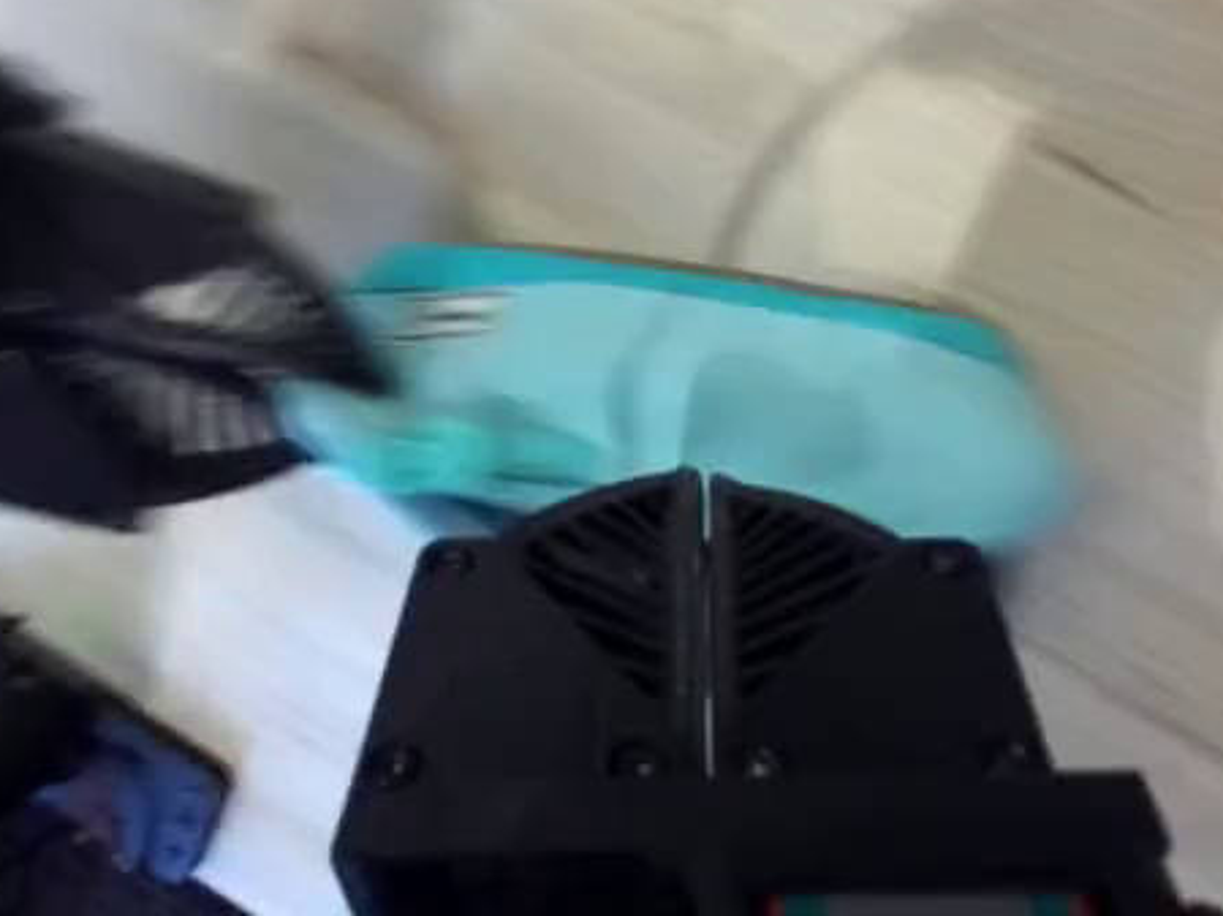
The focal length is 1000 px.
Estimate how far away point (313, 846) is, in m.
0.44
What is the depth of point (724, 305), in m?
0.29
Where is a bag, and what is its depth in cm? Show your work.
Pixel: (732, 403)
Endpoints: (406, 386), (1047, 414)
Apparent size = √((1047 − 406)² + (414 − 386)²) = 642 px
Actual size ≈ 17.2 cm
Depth = focal length × actual size / apparent size = 1000 × 17.2 / 642 = 26.8 cm
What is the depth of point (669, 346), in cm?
27.5
